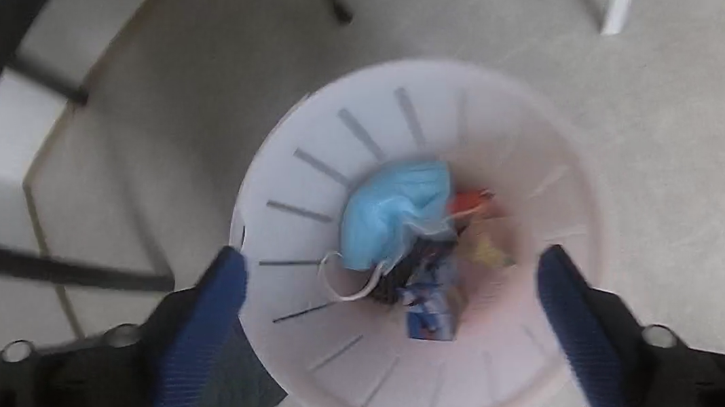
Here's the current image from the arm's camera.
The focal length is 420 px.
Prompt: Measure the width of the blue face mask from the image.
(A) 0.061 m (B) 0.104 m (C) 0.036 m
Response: B

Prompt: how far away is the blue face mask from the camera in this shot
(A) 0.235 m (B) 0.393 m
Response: B

